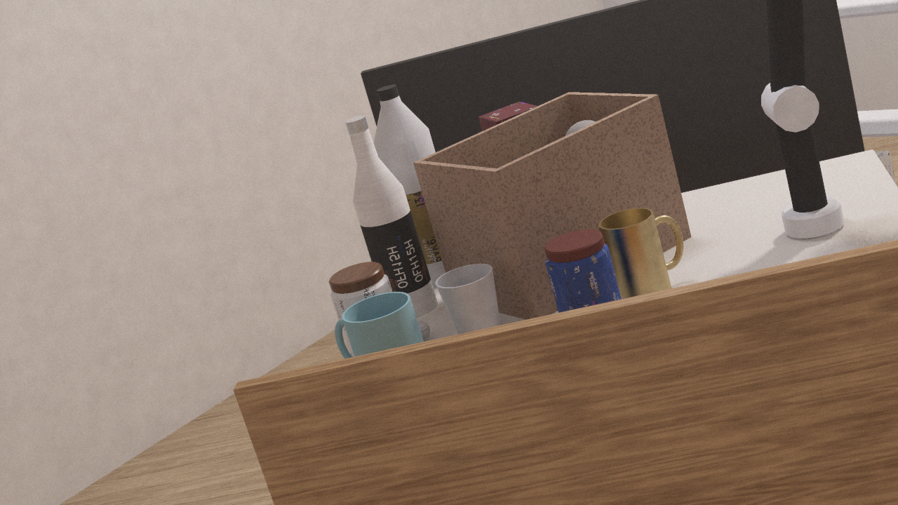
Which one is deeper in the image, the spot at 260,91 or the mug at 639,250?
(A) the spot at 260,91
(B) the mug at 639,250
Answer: A
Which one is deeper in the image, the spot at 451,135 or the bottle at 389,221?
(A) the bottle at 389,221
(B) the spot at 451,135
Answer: B
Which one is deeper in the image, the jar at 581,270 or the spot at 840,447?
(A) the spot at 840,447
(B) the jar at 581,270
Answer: B
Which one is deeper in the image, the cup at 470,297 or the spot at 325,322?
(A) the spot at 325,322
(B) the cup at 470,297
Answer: A
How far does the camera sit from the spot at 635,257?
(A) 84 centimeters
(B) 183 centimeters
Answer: B
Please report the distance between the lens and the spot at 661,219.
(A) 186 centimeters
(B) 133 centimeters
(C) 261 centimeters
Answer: A
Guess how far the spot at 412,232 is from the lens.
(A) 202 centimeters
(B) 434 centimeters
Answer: A
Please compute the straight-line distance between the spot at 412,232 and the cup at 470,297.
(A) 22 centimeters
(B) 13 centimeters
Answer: A
